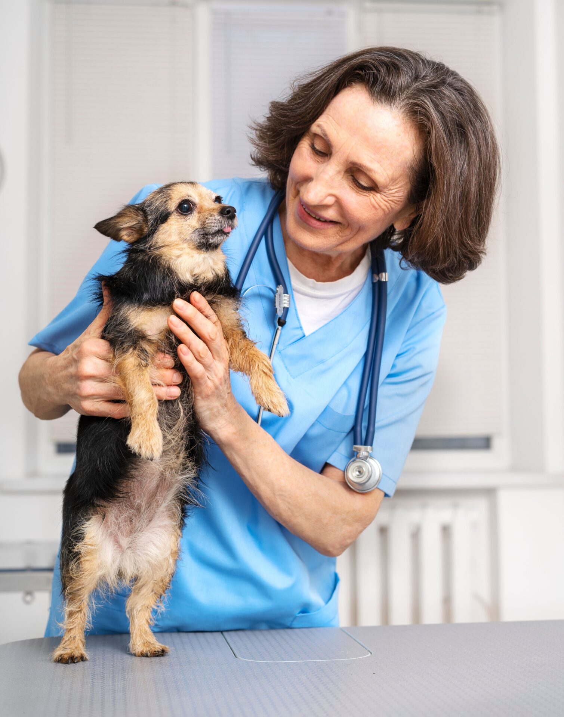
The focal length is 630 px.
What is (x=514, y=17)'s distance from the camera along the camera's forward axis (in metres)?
2.60

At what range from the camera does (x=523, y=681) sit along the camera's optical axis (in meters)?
1.03

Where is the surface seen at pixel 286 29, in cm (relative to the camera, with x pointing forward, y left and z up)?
(266, -2, 139)

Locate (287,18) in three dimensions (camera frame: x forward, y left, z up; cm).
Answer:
(265, -3, 143)

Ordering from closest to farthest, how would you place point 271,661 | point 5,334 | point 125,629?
point 271,661 → point 125,629 → point 5,334

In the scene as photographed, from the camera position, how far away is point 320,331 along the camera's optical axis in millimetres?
1403

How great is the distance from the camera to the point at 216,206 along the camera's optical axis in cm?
128

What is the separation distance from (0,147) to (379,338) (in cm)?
174

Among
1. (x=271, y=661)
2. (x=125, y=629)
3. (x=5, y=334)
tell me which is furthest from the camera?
(x=5, y=334)

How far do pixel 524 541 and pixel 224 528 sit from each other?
158 centimetres

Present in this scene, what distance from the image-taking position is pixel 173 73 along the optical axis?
2555 millimetres

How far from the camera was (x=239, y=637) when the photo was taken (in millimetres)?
1294

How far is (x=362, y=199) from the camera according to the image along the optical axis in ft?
4.13

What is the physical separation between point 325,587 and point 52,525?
4.26ft

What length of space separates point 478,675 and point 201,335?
2.46ft

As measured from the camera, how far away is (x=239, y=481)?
4.50ft

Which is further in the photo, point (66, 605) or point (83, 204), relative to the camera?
point (83, 204)

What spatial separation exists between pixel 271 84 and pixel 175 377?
190 cm

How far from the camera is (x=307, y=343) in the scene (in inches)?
55.0

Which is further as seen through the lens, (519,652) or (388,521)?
(388,521)

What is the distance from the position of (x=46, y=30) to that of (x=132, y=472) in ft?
6.96

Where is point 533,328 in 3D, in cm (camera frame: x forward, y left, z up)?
(251, -100, 12)

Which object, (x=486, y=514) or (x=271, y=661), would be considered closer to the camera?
(x=271, y=661)
